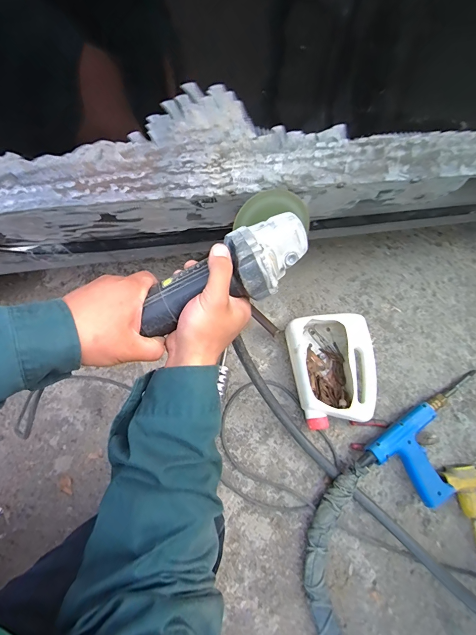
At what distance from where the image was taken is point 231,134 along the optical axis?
0.32m

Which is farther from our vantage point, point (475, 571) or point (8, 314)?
point (475, 571)

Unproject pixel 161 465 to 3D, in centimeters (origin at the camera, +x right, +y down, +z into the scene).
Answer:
(-7.0, 13.6, 29.0)

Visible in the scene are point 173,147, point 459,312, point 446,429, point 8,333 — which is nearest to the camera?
point 8,333

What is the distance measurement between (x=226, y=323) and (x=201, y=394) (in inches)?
2.91

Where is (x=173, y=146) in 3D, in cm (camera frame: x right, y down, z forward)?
(-6.4, -17.0, 31.9)

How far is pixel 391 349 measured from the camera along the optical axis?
2.469 ft

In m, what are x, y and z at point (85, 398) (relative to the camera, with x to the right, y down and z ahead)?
(-0.340, 0.182, 0.710)

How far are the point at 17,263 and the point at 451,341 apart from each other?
2.961ft

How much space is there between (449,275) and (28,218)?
0.92 m

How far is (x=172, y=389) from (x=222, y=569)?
1.596ft

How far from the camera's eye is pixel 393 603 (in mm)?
585

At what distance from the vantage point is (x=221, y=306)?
312 millimetres

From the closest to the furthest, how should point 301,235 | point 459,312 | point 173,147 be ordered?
point 173,147 < point 301,235 < point 459,312

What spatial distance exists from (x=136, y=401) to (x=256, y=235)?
0.714ft

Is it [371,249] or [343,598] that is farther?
[371,249]

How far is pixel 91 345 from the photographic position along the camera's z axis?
0.29 metres

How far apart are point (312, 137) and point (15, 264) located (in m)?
0.46

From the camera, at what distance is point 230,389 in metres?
0.71

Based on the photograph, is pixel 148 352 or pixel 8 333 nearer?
pixel 8 333

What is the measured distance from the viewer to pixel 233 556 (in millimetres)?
597

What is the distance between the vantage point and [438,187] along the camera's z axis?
0.41 metres

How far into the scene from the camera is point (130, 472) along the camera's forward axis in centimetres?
30.6
